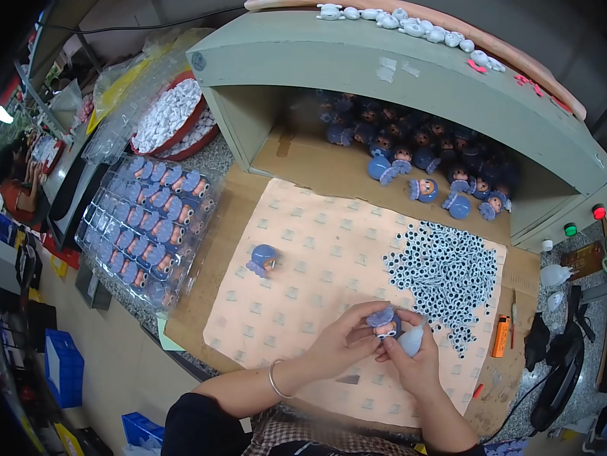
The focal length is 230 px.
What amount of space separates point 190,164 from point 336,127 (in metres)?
0.34

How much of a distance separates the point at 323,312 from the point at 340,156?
0.28 meters

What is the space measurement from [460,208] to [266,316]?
0.37 metres

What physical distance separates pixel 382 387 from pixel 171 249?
393 millimetres

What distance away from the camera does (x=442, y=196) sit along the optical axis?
14.46 inches

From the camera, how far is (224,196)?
433 mm

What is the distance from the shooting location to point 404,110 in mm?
415

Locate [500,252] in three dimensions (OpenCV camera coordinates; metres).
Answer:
(0.371, 0.044, 0.324)

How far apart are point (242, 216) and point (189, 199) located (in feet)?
0.35

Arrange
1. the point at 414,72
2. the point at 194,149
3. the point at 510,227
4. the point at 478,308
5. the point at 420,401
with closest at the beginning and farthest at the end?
the point at 414,72
the point at 420,401
the point at 478,308
the point at 510,227
the point at 194,149

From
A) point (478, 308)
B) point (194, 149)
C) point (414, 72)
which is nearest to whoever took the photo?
point (414, 72)

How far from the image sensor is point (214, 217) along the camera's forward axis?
41.1 cm

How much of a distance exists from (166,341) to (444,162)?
0.63m

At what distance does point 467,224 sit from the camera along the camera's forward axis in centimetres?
35.2

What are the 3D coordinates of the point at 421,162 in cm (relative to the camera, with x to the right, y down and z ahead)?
(21.5, -12.2, 37.9)

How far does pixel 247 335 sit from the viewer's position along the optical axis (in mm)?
337

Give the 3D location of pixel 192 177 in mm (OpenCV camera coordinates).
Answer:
(-180, -81, 340)

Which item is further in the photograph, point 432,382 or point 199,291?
point 199,291

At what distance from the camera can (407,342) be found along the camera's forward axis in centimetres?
24.4

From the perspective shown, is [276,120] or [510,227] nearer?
[510,227]

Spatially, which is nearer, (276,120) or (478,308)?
(478,308)

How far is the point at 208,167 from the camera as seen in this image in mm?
475

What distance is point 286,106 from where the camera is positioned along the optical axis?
48.7 cm
